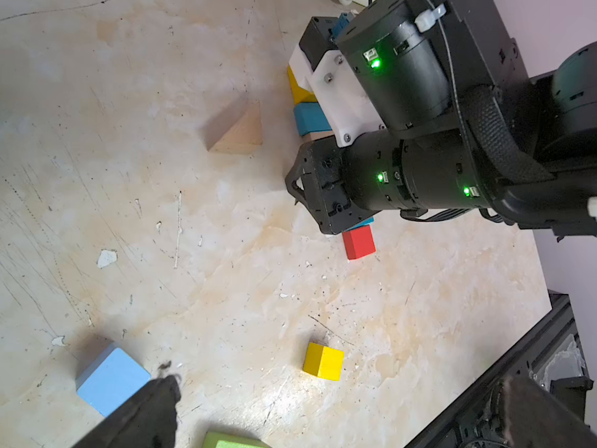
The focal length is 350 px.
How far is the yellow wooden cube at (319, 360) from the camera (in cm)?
32.2
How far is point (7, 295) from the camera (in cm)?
21.8
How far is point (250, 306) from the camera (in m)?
0.311
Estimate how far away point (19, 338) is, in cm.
21.8
